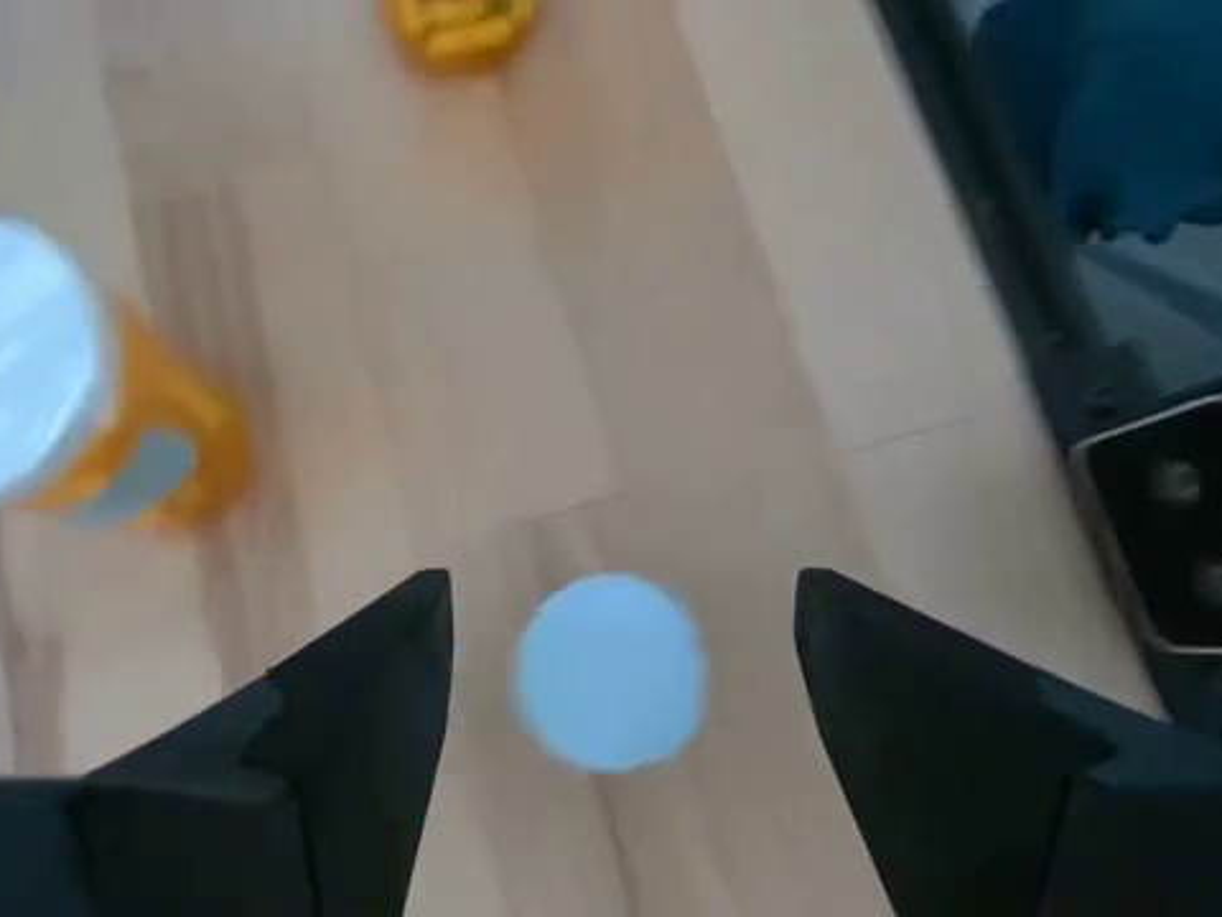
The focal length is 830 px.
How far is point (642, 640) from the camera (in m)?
0.112
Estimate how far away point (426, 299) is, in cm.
19.0
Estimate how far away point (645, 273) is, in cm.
18.8
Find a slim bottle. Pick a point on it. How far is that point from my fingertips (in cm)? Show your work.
Where the fingertips would meet: pixel (630, 610), depth ≈ 11.0 cm
Slim bottle: pixel (607, 668), depth ≈ 11.2 cm
Forward = object depth - fingertip depth = 11.2 - 11.0 = 0.2 cm
Right of the fingertips ≈ -0.3 cm
Down from the fingertips ≈ 0.8 cm
Straight-line distance = √(forward² + right² + down²) = √(0.2² + (-0.3)² + 0.8²) = 0.9 cm
